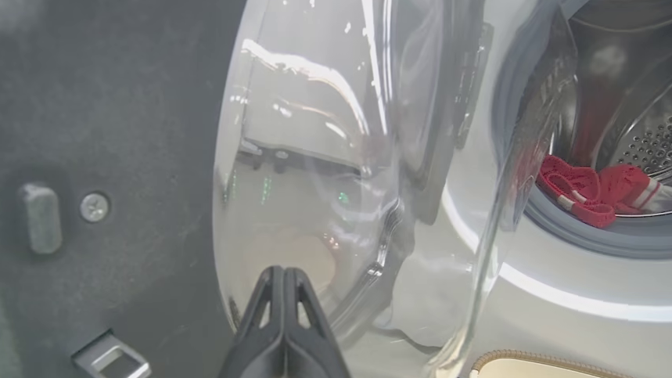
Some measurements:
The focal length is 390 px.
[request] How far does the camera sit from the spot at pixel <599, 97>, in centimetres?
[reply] 68.3 centimetres
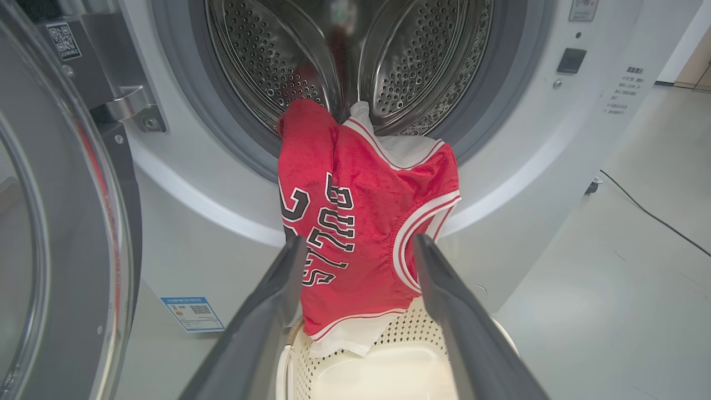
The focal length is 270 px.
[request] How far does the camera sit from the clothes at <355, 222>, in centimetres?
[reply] 28.5 centimetres
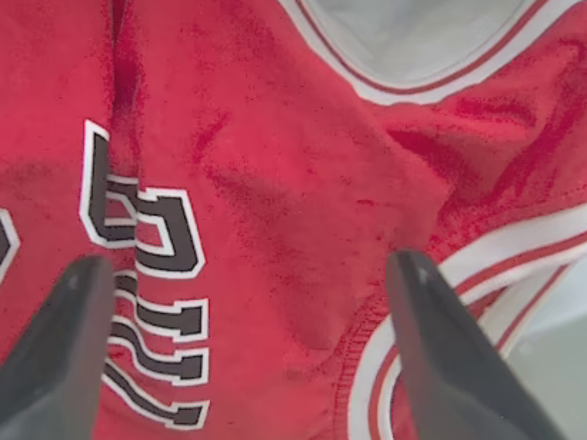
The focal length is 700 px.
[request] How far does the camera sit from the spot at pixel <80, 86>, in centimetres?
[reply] 15.6 centimetres
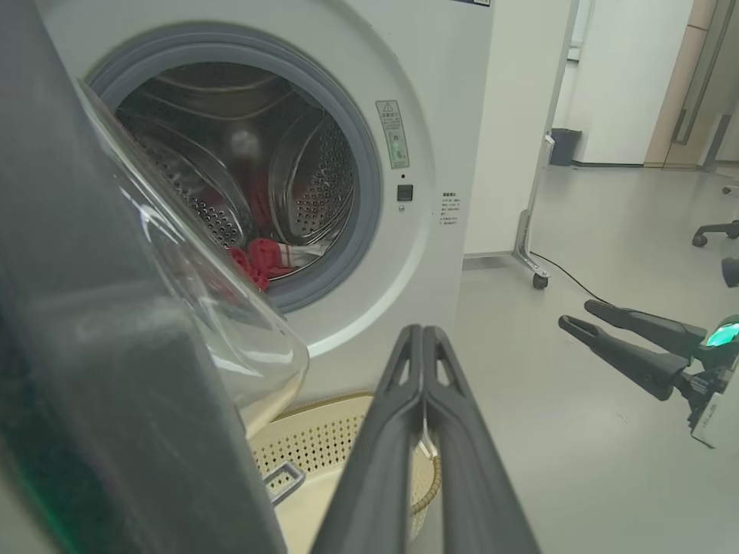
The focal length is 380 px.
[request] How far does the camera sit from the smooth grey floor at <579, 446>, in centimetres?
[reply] 64.9 centimetres
